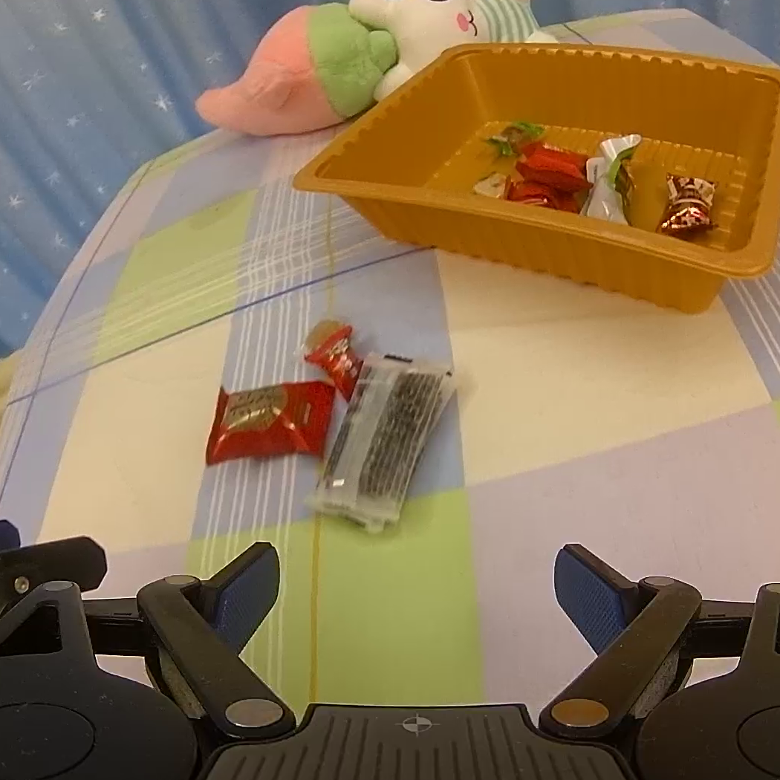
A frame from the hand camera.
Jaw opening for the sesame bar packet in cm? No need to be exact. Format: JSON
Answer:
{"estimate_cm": 4}
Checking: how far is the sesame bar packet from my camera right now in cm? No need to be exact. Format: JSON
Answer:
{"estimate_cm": 25}
